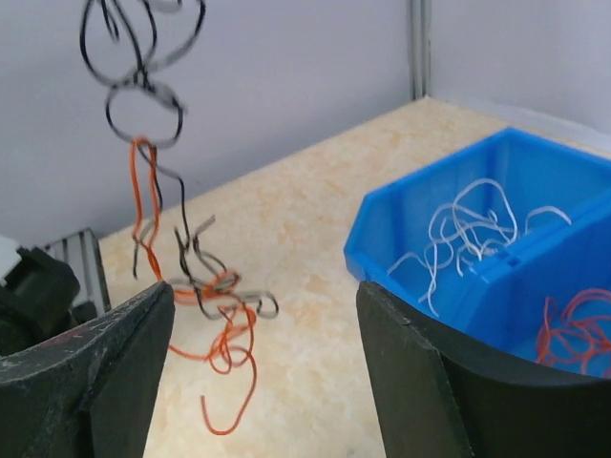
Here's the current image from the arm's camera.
[INFO] sensor-to-point at column 337, row 47 distance: 78.4 centimetres
[INFO] distance from camera to the point at column 401, row 306: 11.6 centimetres
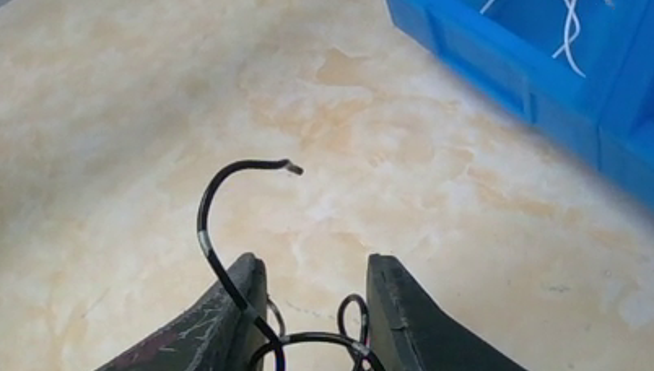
[INFO] sensor-to-point at column 350, row 191 distance: 35.6 centimetres
[INFO] distance from camera to the point at column 358, row 329: 30.7 centimetres
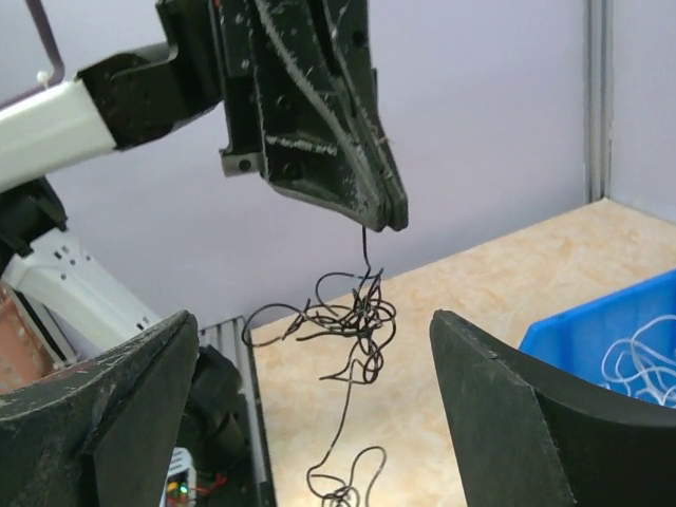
[INFO] sensor-to-point at column 23, row 372 distance: 73.6 centimetres
[INFO] distance from camera to the point at column 361, row 110: 17.3 centimetres
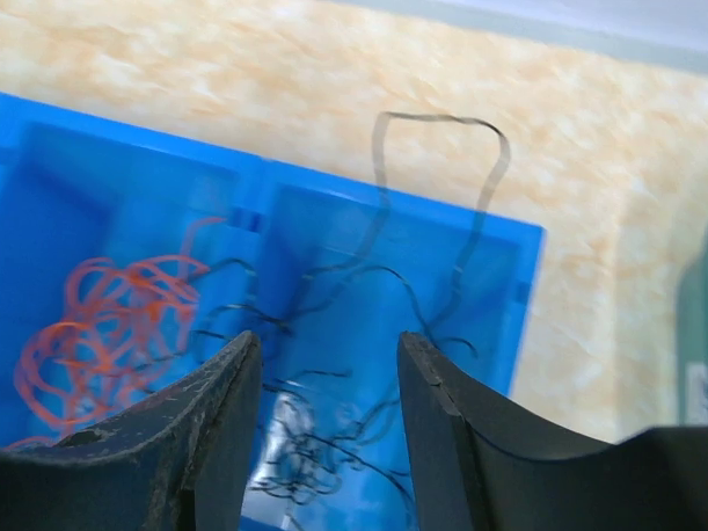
[INFO] sensor-to-point at column 349, row 427 distance: 34.3 centimetres
[INFO] distance from camera to the point at column 487, row 132: 39.3 centimetres
